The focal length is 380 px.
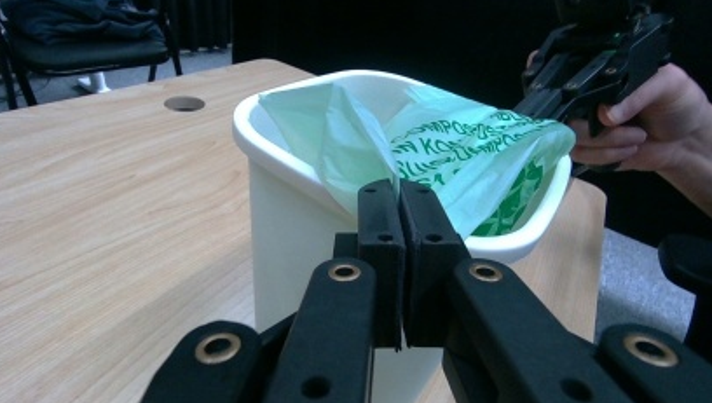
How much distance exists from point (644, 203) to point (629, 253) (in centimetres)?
30.7

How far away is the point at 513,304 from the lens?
63 millimetres

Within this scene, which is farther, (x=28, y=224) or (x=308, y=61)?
(x=308, y=61)

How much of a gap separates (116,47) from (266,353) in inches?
50.77

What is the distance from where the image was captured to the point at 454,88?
1.27m

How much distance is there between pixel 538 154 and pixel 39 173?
0.40 m

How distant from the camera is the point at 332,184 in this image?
116 mm

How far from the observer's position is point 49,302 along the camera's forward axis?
0.24 meters

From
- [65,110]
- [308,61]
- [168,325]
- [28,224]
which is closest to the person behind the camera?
[168,325]

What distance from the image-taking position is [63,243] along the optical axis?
0.907 ft

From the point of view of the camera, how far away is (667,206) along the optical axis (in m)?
1.14

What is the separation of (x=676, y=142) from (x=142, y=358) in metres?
0.39

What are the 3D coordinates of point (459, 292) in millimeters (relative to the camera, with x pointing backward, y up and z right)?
(-70, -17, 19)

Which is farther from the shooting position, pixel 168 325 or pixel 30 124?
pixel 30 124

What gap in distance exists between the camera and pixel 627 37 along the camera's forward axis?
226 mm

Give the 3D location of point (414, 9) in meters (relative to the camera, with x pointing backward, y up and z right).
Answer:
(-1.235, 0.631, 0.193)

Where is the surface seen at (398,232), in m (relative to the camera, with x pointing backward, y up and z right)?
(-0.081, -0.007, 0.009)

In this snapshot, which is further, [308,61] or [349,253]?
[308,61]

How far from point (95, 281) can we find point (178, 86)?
360 millimetres

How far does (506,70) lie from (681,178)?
3.231 feet

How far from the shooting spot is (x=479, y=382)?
0.07m

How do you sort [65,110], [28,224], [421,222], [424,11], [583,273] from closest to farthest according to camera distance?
1. [421,222]
2. [28,224]
3. [583,273]
4. [65,110]
5. [424,11]

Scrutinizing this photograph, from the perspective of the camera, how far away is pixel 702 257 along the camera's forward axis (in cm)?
37.7
